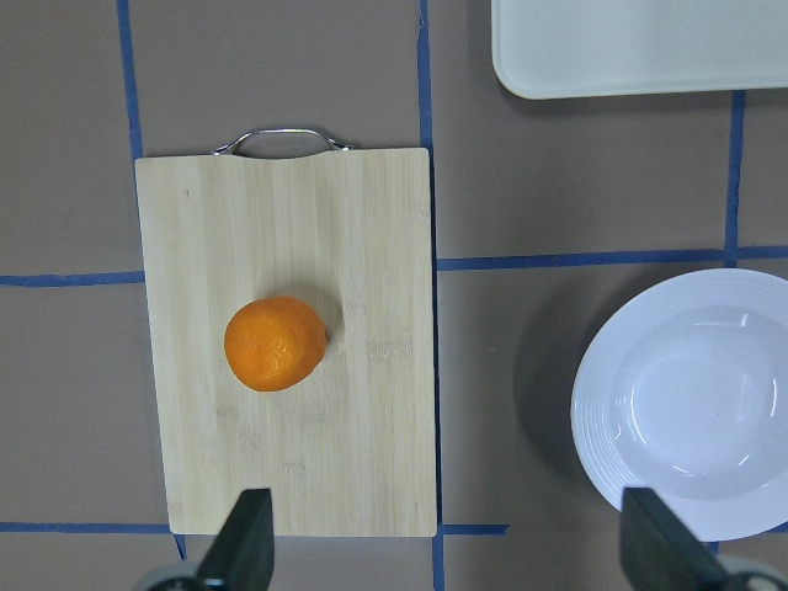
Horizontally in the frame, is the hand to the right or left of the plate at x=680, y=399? Left
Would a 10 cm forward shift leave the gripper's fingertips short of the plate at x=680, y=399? Yep
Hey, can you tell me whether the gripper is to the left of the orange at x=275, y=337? Nope
